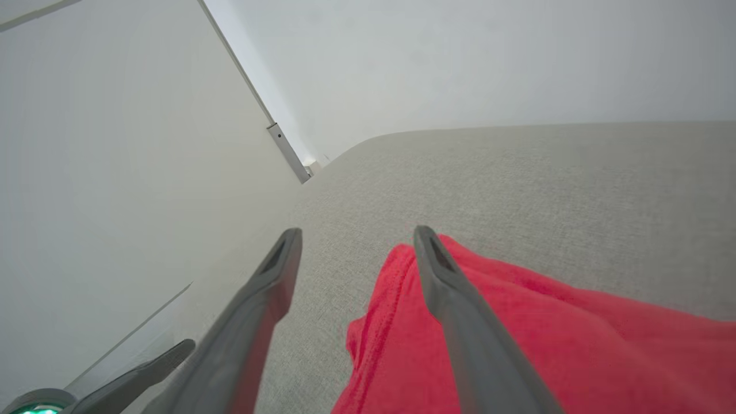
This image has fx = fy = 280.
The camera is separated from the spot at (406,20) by 0.544 m.
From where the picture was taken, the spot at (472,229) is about 0.244 m away.
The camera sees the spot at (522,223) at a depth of 0.223 m.
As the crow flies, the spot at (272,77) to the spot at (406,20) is 0.532 m.
